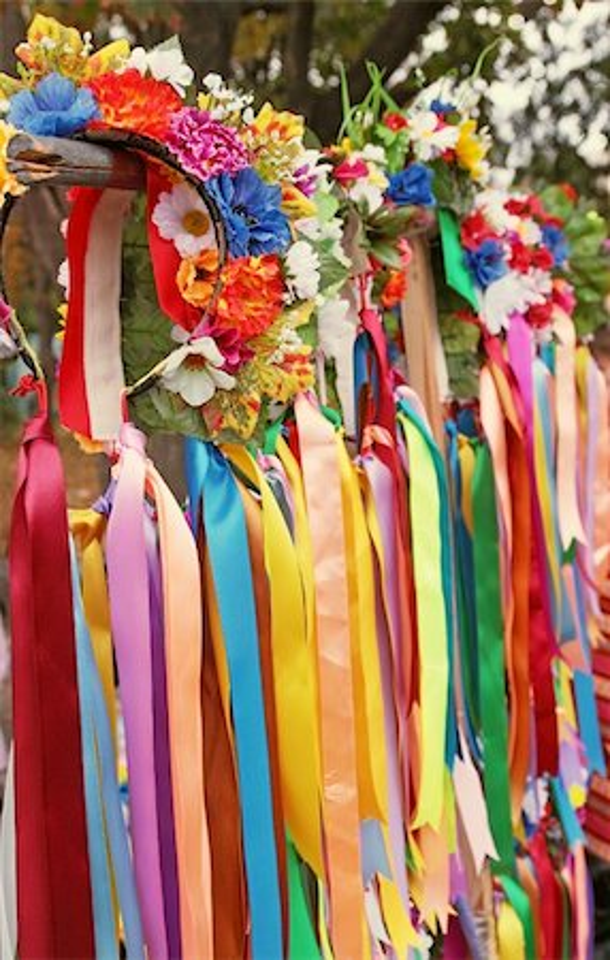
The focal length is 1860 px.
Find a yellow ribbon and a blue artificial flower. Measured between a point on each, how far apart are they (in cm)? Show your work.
Yellow ribbon: pixel (289, 673), depth ≈ 147.6 cm
Blue artificial flower: pixel (52, 107), depth ≈ 136.0 cm
Offset in the image plane ≈ 45.9 cm
Depth offset = 147.6 − 136.0 = 11.6 cm
Total distance = √(offset in the image plane² + depth offset²) = √(45.9² + 11.6²) = 47.3 cm
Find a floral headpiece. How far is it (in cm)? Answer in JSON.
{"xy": [517, 259], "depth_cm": 195.4}
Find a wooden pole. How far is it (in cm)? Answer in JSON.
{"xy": [73, 163], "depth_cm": 135.7}
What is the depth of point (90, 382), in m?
1.431
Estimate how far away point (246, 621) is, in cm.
143.8
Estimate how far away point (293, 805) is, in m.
1.483
